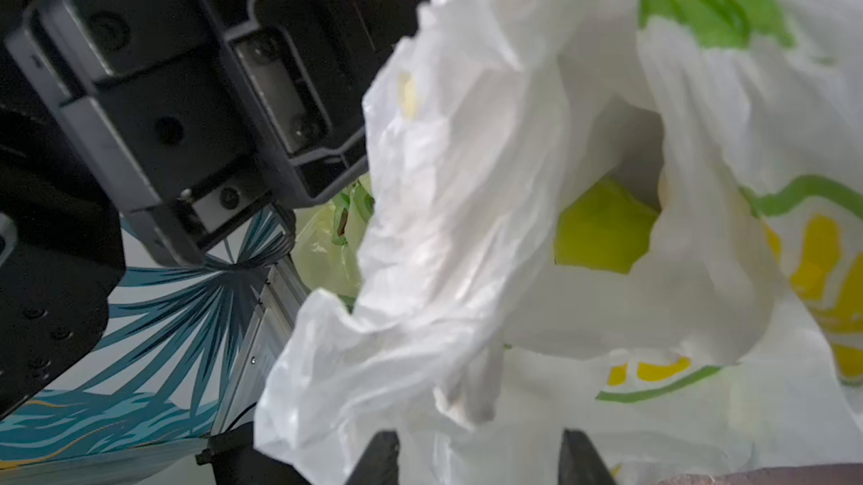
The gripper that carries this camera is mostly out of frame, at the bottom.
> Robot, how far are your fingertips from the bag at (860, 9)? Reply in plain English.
Right now, the bag at (860, 9) is 0.091 m from the gripper tips.
